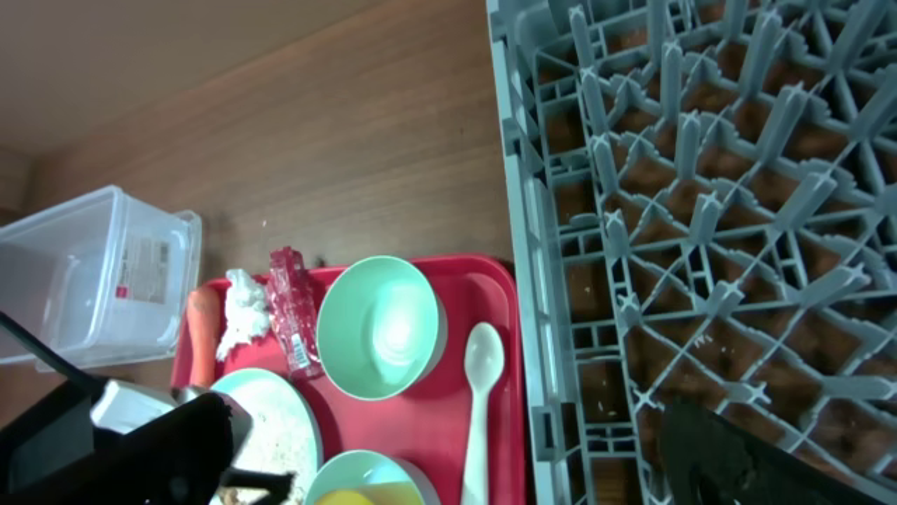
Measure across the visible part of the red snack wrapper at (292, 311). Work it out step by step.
Real span ≈ 13.1 cm
Edge pixels: (283, 249), (302, 379)
Span in the image = √((302 - 283)² + (379 - 249)²) = 131 px
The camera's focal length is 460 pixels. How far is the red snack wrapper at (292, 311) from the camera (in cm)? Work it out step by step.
Depth = focal length × real span / span in the image = 460 × 13.1 / 131 = 46.0 cm
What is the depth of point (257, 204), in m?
0.55
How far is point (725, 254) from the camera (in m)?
0.31
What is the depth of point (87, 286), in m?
0.65
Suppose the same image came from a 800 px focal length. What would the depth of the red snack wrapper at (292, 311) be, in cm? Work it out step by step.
Depth = focal length × real span / span in the image = 800 × 13.1 / 131 = 80.0 cm
